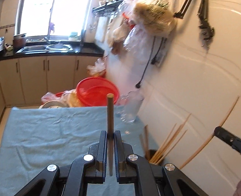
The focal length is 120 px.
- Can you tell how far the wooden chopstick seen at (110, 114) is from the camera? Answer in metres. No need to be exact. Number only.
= 0.11
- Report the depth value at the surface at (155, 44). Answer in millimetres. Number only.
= 655
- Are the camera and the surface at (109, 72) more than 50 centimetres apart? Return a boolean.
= True
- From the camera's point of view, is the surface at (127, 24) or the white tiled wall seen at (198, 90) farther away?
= surface at (127, 24)
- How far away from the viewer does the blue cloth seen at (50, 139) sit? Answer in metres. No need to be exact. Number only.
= 0.39
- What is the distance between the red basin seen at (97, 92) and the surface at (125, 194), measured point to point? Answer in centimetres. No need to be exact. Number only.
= 85
